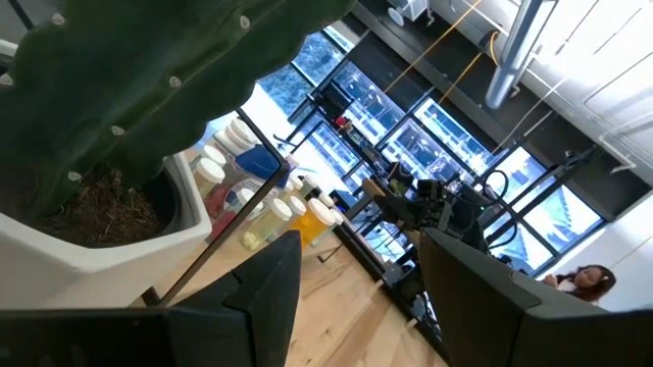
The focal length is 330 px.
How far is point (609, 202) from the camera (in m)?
3.970
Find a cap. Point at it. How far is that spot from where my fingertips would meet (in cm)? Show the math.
Where the fingertips would meet: pixel (360, 244), depth ~ 11.0 cm
Cap: pixel (207, 167), depth ~ 29.0 cm
Forward = object depth - fingertip depth = 29.0 - 11.0 = 18.0 cm
Right of the fingertips ~ -11.7 cm
Down from the fingertips ~ -3.6 cm
Straight-line distance = sqrt(forward**2 + right**2 + down**2) = sqrt(18.0**2 + (-11.7)**2 + (-3.6)**2) = 21.8 cm
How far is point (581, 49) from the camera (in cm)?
310.1
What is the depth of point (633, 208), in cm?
371.1
